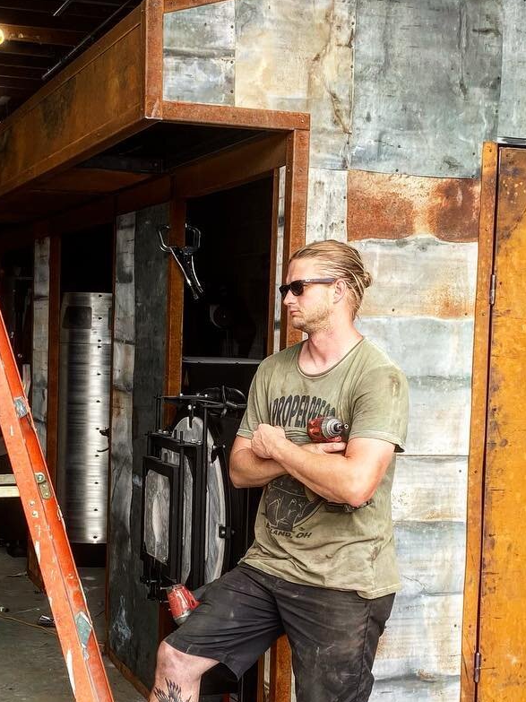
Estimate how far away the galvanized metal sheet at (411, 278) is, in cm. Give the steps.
Opposite edges: (357, 246), (477, 246)
Real span ~ 35.3 cm
Span in pixels = 477 - 357 = 120 px
Focal length ~ 1190 px
Distance = focal length * real span / span in pixels = 1190 * 35.3 / 120 = 350.1 cm
